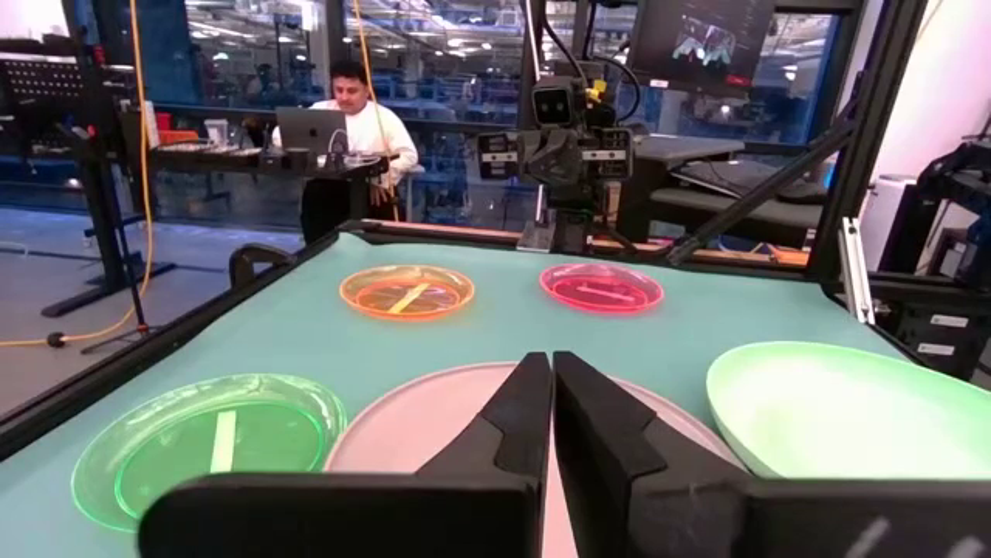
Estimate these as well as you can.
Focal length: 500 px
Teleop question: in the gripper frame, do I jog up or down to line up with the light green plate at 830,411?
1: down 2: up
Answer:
1
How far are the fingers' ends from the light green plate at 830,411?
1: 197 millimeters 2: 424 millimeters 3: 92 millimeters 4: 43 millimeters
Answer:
2
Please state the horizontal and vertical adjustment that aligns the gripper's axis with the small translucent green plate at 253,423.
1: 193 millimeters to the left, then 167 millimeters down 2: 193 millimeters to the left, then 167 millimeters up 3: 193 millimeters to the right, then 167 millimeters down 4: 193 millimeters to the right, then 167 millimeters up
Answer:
1
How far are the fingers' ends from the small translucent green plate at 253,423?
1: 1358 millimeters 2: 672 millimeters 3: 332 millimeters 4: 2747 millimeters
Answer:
3
